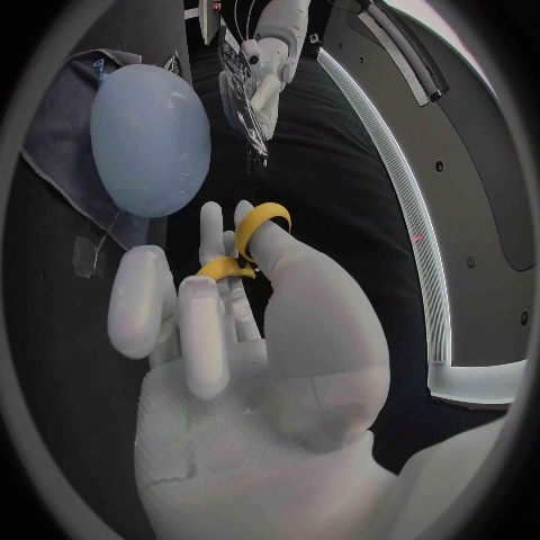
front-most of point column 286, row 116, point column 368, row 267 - point column 368, row 267
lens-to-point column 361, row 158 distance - 1.087 m
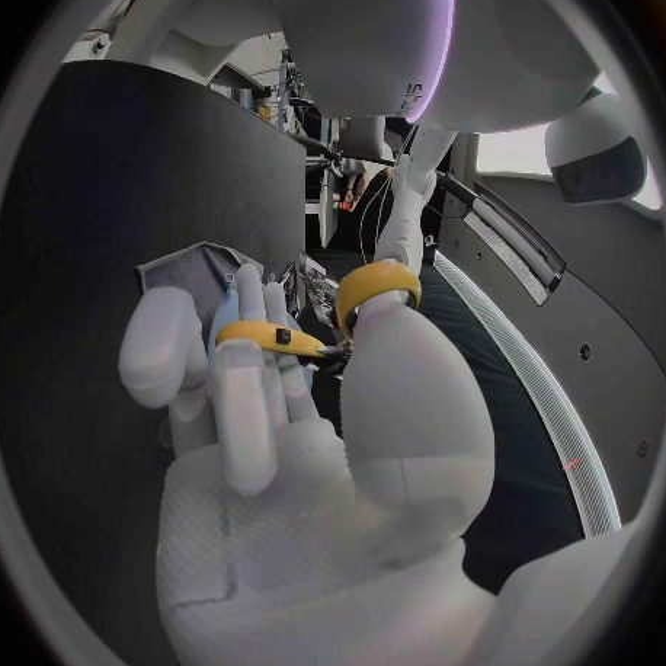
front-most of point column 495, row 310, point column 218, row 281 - point column 218, row 281
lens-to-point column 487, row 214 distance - 0.488 m
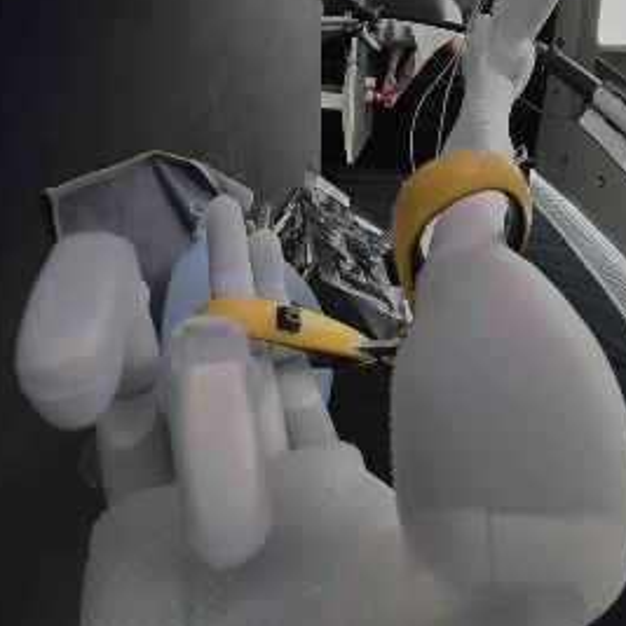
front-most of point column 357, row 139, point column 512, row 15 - point column 512, row 15
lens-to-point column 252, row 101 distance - 0.427 m
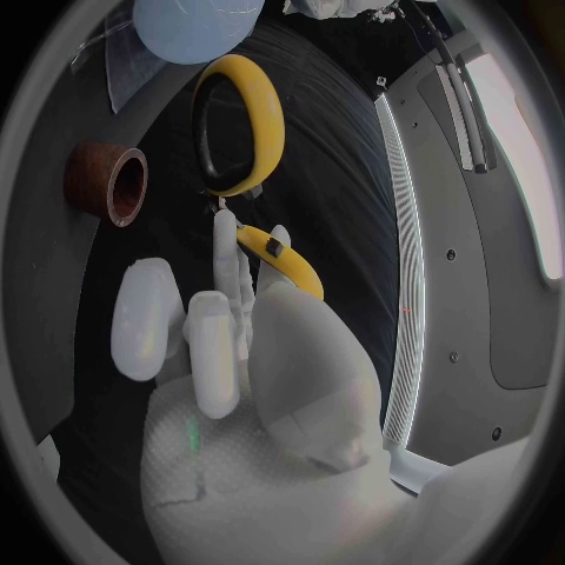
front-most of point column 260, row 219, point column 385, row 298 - point column 260, row 219
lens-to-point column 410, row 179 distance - 1.186 m
